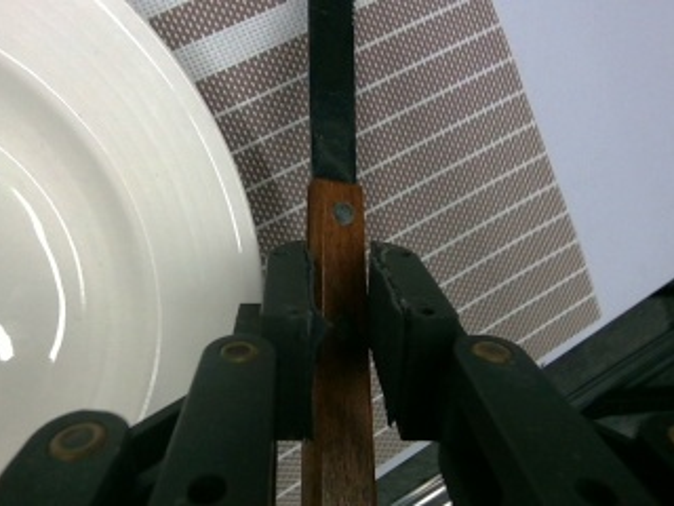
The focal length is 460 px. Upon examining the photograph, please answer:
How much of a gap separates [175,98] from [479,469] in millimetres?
99

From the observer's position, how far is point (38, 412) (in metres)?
0.12

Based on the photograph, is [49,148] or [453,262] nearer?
[49,148]

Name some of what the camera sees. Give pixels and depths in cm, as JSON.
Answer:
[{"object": "white plate", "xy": [11, 211], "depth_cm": 11.8}, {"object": "brown wooden handle", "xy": [338, 224], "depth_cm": 9.8}, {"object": "striped placemat", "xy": [443, 159], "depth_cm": 17.0}]

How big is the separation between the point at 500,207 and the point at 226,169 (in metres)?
0.11

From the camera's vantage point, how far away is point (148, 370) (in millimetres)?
117

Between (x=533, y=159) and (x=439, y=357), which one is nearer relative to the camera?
(x=439, y=357)

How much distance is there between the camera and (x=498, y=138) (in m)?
0.18

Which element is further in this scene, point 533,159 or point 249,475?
point 533,159

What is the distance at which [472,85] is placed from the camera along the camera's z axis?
0.17 metres

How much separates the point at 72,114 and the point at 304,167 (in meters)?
0.07

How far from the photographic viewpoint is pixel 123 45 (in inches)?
4.09

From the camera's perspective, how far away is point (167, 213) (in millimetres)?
112

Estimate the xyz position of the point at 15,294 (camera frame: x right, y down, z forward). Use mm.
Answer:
(-90, 12, 121)

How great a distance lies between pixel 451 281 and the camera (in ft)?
0.58

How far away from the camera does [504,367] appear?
67 mm

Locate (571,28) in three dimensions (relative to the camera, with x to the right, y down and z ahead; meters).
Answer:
(0.090, -0.086, 0.183)
